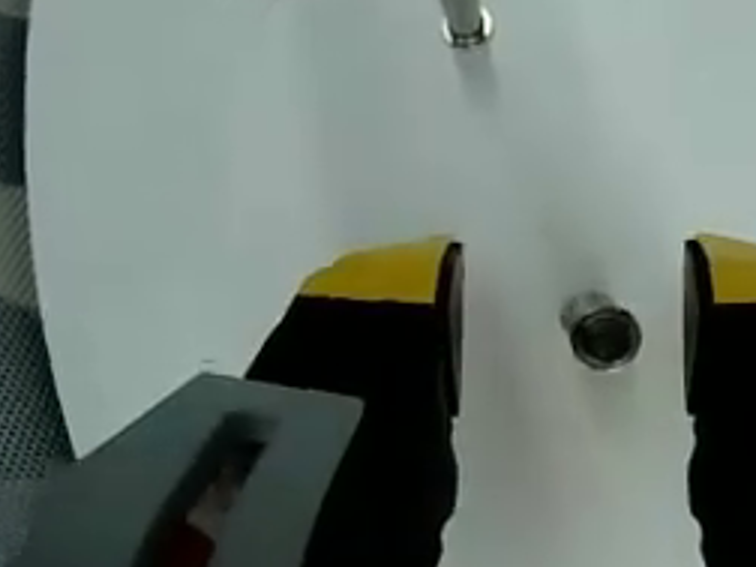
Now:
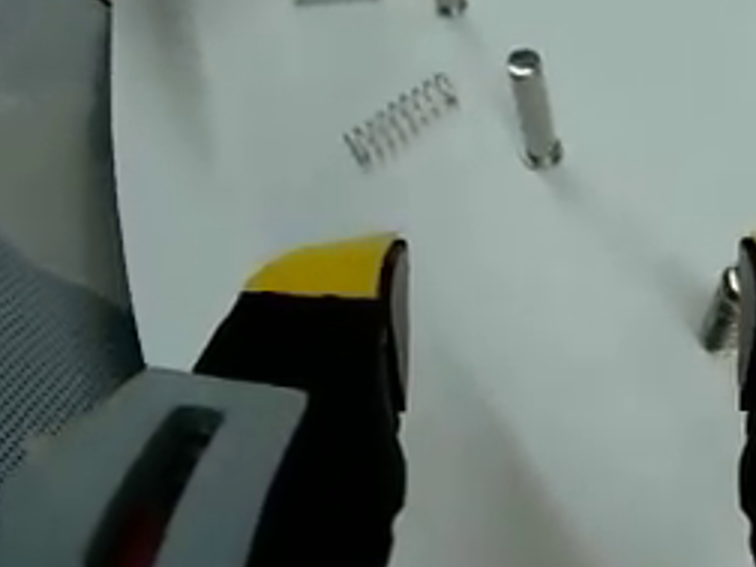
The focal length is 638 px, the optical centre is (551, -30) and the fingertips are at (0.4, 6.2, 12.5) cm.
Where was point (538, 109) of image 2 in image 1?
out of view
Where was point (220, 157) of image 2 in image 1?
out of view
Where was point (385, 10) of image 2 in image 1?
out of view
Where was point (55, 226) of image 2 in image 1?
out of view
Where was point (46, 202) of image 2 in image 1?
out of view
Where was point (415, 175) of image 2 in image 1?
[325, 12]
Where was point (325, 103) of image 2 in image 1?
out of view
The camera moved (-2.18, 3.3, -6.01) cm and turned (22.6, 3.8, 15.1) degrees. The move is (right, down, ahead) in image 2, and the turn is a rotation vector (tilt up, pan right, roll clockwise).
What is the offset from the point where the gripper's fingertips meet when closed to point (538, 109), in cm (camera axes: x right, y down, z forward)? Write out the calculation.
In image 1: out of view, so can't triangulate
Depth ≈ 22.3 cm
Right of the camera = (x - centre x) * depth / focal length = (538 - 551) * 22.3 / 638 = -0.5 cm
Down from the camera = (y - centre y) * depth / focal length = (109 - (-30)) * 22.3 / 638 = 4.9 cm
Offset = (right, down, depth) - fingertips = (-0.5, 4.9, 22.3) - (0.4, 6.2, 12.5) = (-0.9, -1.3, 9.8) cm
Between the fingers? no
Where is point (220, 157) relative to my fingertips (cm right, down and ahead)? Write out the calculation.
In image 1: out of view, so can't triangulate
Depth ≈ 25.8 cm
Right of the camera ≈ -15.3 cm
Down from the camera ≈ 8.7 cm
Offset = (right, down, depth) - fingertips = (-15.3, 8.7, 25.8) - (0.4, 6.2, 12.5) = (-15.7, 2.5, 13.3) cm
Between the fingers? no
